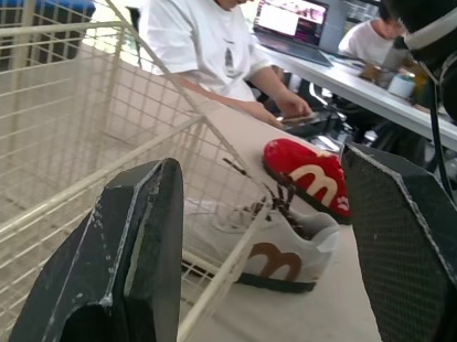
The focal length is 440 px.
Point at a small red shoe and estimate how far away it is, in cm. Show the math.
Position in the image: (315, 172)
Edge pixels: (299, 195), (329, 153)
Apparent size = √((329 − 299)² + (195 − 153)²) = 52 px
Actual size ≈ 6.7 cm
Depth = focal length × actual size ÷ apparent size = 440 × 6.7 ÷ 52 = 56.7 cm
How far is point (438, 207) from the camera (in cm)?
6.7
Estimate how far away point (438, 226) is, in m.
0.064
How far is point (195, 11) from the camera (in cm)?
105.8
